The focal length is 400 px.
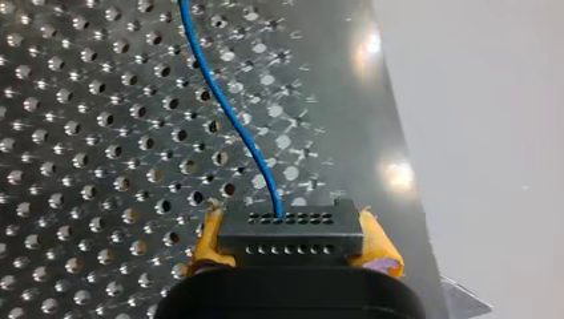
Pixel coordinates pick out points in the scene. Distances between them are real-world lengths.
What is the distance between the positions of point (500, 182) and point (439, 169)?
4.0cm

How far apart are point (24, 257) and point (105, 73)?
0.120 m

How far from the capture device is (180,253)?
24.2 cm

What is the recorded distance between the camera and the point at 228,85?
9.57 inches

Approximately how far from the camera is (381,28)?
24.8 cm

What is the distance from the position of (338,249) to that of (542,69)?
221mm

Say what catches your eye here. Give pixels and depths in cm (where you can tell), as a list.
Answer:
- black connector [290,230]
- blue cable [226,113]
- perforated table [80,165]: 24.2 cm

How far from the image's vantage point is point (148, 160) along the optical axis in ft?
0.794

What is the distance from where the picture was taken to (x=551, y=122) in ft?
0.827

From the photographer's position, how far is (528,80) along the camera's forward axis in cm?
25.1

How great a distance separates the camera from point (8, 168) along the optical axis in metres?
0.241

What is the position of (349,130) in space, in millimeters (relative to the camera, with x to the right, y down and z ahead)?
(40, -24, 245)

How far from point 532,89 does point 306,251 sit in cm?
21.9

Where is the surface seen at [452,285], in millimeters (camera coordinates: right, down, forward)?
(109, 74, 260)

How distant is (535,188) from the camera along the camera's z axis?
25.5cm
